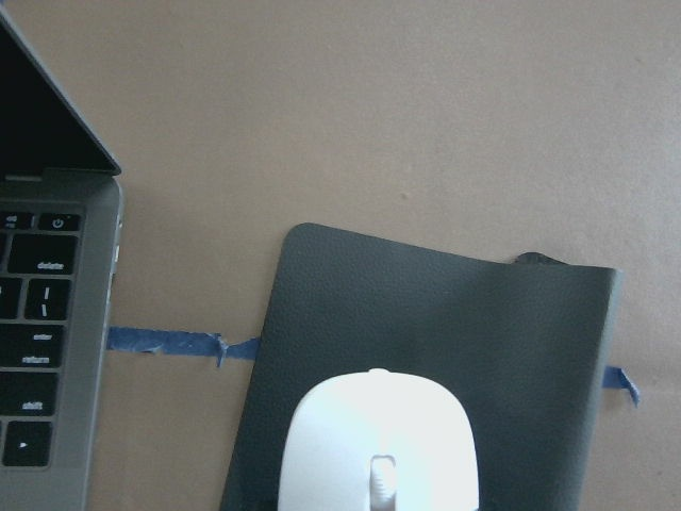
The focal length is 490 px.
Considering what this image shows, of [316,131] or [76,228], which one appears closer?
[76,228]

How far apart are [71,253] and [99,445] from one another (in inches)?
3.14

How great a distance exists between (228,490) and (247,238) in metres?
0.105

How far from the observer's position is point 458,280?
0.743 ft

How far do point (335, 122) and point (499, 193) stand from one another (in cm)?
8.6

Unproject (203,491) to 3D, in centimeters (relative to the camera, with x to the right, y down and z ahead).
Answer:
(-5.6, 9.5, 20.1)

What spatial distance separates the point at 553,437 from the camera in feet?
0.669

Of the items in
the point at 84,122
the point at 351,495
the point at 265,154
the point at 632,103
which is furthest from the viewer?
the point at 632,103

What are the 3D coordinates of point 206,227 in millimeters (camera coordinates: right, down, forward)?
(-60, -14, 222)

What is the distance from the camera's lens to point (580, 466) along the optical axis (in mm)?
199

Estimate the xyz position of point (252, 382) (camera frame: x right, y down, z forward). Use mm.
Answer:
(-37, 53, 210)

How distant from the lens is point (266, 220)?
8.87 inches

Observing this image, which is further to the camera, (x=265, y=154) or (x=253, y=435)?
(x=265, y=154)

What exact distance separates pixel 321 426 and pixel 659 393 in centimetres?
17.4

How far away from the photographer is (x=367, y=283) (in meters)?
0.223

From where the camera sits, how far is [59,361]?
0.199 m

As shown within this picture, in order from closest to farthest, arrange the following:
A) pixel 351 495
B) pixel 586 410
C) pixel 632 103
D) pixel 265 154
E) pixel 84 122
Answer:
pixel 351 495 < pixel 84 122 < pixel 586 410 < pixel 265 154 < pixel 632 103

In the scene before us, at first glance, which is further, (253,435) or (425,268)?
(425,268)

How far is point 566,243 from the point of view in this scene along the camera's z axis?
0.236 metres

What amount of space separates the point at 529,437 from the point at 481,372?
32mm

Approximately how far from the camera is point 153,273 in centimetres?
21.7

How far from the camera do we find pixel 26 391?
0.196 metres

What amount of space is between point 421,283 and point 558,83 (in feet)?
0.420
